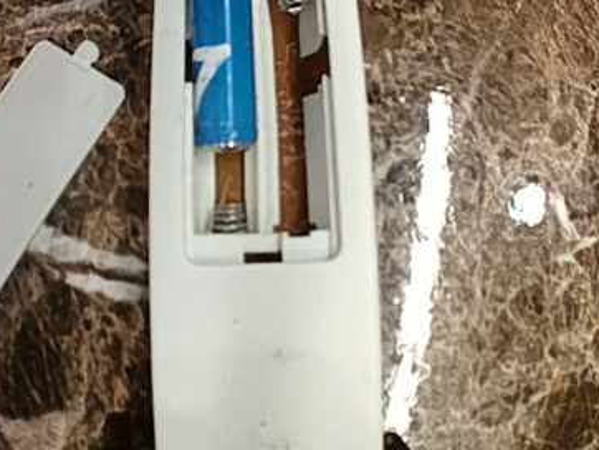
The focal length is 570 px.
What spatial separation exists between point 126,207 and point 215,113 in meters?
0.030

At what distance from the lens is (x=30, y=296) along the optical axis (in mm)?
101

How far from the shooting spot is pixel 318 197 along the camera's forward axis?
9.2 centimetres

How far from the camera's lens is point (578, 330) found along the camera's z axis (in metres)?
0.114

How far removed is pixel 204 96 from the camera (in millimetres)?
88

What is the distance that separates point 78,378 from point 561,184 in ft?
0.355

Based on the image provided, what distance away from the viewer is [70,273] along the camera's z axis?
4.04 inches

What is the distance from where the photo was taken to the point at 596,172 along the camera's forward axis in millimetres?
119

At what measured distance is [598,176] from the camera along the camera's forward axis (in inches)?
4.68

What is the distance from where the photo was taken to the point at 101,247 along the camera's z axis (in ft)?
0.341

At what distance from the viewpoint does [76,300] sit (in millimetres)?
102

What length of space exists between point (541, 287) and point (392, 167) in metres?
0.041

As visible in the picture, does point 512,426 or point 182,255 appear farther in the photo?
point 512,426

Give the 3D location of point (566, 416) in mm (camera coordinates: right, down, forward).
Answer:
(58, 43, 111)

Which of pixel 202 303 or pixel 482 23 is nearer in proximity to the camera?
pixel 202 303

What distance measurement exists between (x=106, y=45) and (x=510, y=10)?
93 mm

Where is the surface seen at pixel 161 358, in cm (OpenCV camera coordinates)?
(-2.1, 2.0, 8.3)

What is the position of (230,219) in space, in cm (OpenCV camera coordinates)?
(-1.1, -0.1, 9.2)
